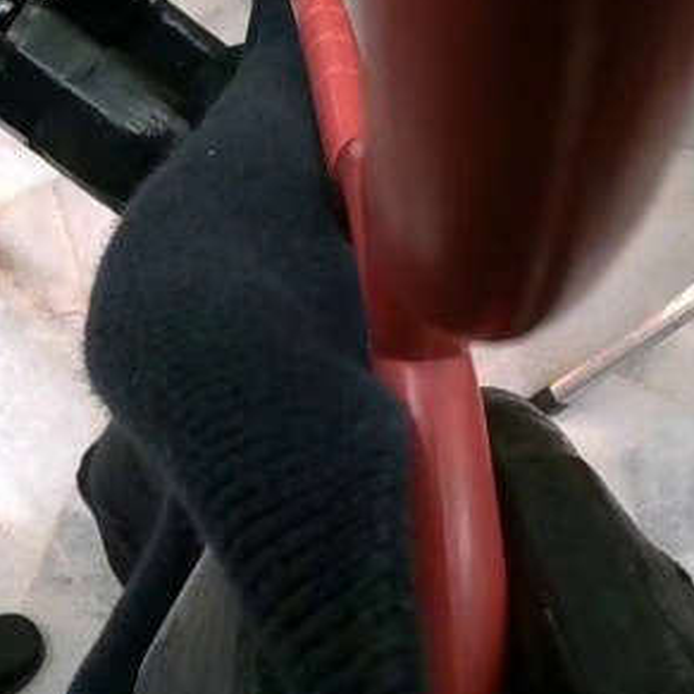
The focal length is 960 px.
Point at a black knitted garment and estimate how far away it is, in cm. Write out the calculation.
Position in the image: (227, 330)
Opposite edges: (170, 483), (404, 417)
Span in the image = √((404 - 170)² + (483 - 417)²) = 243 px
Actual span ≈ 1.7 cm
Depth = focal length × actual span / span in the image = 960 × 1.7 / 243 = 6.7 cm
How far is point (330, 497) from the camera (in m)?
0.062
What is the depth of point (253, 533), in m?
0.061
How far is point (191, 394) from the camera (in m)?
0.068
